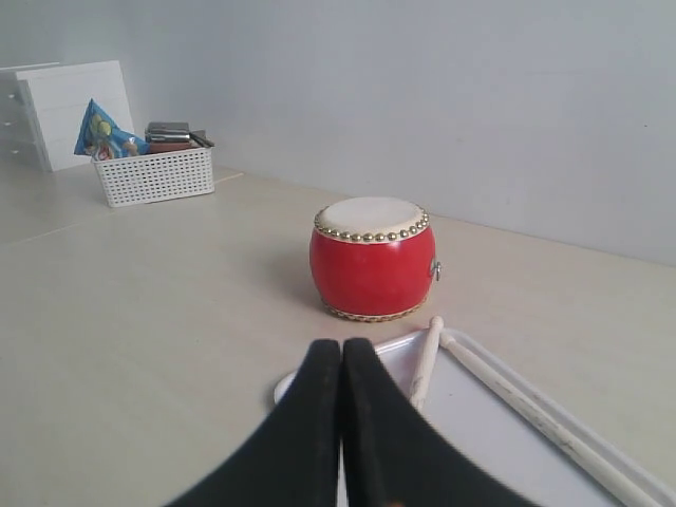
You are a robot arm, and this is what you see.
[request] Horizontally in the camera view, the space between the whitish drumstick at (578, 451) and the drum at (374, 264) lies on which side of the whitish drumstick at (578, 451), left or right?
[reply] Left.
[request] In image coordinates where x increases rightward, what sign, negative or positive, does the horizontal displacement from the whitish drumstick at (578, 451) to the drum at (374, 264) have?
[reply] Negative.
